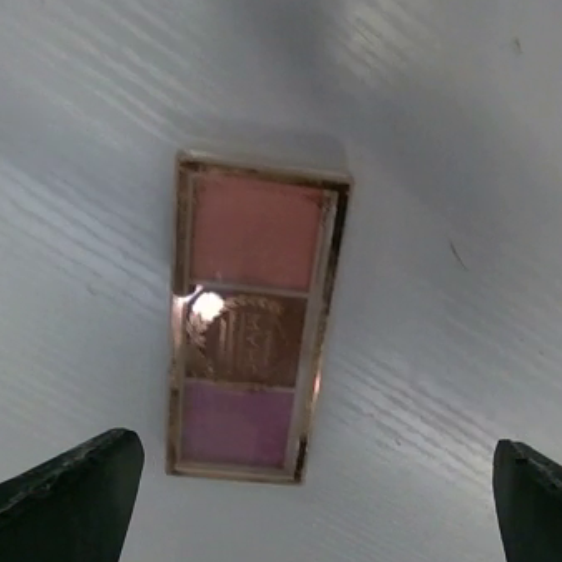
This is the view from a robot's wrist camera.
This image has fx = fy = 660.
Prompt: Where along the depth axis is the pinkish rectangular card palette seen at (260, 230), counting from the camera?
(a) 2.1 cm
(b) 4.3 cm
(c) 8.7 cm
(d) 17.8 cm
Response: (d) 17.8 cm

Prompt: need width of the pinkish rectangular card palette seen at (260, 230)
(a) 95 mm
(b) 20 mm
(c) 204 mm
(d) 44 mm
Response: (d) 44 mm

